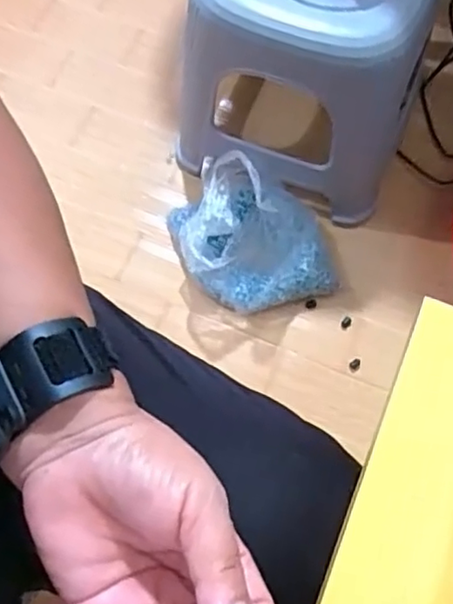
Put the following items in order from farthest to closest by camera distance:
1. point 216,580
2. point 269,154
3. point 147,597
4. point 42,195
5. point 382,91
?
point 269,154 > point 382,91 > point 42,195 > point 147,597 > point 216,580

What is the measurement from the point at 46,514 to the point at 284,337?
0.59 m

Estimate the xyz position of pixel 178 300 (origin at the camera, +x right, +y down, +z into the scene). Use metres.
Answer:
(-0.066, -0.002, 0.853)

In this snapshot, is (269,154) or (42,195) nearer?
(42,195)

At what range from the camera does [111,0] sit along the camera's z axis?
39.40 inches

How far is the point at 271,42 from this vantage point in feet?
2.11

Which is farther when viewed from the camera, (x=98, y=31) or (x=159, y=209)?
(x=98, y=31)

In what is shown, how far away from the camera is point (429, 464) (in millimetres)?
295

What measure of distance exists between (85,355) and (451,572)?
0.630ft

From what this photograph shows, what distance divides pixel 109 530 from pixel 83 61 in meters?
0.92

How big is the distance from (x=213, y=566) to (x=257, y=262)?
0.60 metres

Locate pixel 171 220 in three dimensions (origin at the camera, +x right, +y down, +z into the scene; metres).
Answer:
(-0.075, -0.110, 0.842)

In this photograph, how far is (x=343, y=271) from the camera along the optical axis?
0.86 meters

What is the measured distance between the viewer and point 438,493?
29.1 cm

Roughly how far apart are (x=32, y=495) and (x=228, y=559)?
0.08 m

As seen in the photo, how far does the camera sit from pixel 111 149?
3.090 feet

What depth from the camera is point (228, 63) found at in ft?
2.20

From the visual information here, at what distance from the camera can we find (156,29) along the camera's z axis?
1032 mm

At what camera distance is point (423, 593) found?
0.909 ft

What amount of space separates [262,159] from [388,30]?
0.21 meters

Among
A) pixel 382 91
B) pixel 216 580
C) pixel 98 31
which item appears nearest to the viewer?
pixel 216 580

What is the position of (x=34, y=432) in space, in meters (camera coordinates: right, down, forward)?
(-0.079, 0.054, 0.256)
